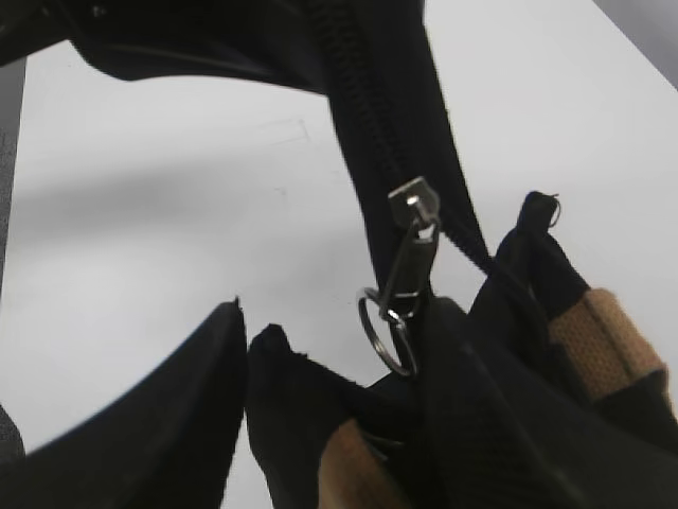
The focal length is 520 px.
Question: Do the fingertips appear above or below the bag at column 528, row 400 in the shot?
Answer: above

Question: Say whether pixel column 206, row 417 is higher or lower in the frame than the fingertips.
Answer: lower

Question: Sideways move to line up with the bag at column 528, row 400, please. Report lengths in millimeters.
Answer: 28 to the right

